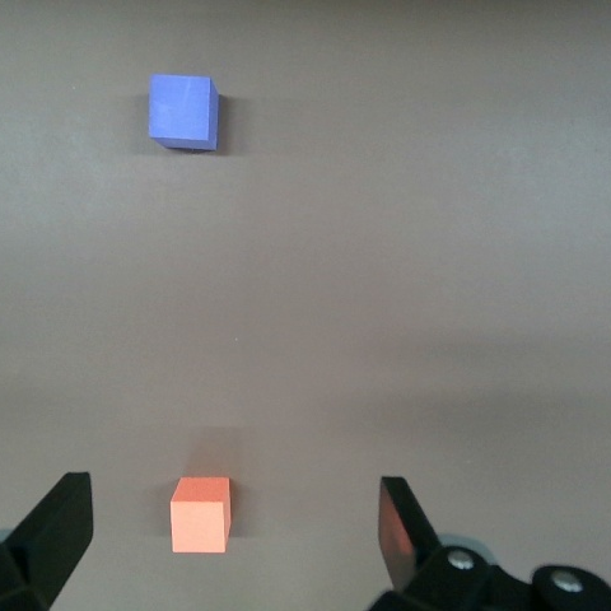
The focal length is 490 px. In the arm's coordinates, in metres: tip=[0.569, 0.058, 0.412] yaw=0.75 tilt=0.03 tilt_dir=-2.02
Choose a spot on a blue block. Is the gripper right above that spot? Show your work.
Blue block: at (183, 102)
Spot straight below the gripper: (270, 313)
Gap right in the picture ≈ -0.080 m
Gap up in the picture ≈ 0.221 m
Picture right, in the arm's axes = (cos(yaw), sin(yaw)) = (cos(0.75), sin(0.75)) = (0.732, 0.682)
Picture up, in the arm's axes = (-sin(yaw), cos(yaw)) = (-0.682, 0.732)
Move = gap right * picture right + gap up * picture up = -0.080 * (0.732, 0.682) + 0.221 * (-0.682, 0.732) = (-0.209, 0.107) m
Goal = tip + move = (0.569, 0.058) + (-0.209, 0.107) = (0.360, 0.165) m
Length of the move = sqrt((-0.209)^2 + 0.107^2) = 0.235 m
Lined up (within 0.02 m)? 0.235 >= 0.02, so no
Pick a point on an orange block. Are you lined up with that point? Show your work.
Orange block: at (200, 502)
Spot straight below the gripper: (270, 313)
Gap right in the picture ≈ -0.082 m
Gap up in the picture ≈ -0.208 m
Picture right, in the arm's axes = (cos(yaw), sin(yaw)) = (cos(0.75), sin(0.75)) = (0.732, 0.682)
Picture up, in the arm's axes = (-sin(yaw), cos(yaw)) = (-0.682, 0.732)
Move = gap right * picture right + gap up * picture up = -0.082 * (0.732, 0.682) + (-0.208) * (-0.682, 0.732) = (0.082, -0.208) m
Goal = tip + move = (0.569, 0.058) + (0.082, -0.208) = (0.651, -0.150) m
Length of the move = sqrt(0.082^2 + (-0.208)^2) = 0.224 m
Lined up (within 0.02 m)? 0.224 >= 0.02, so no
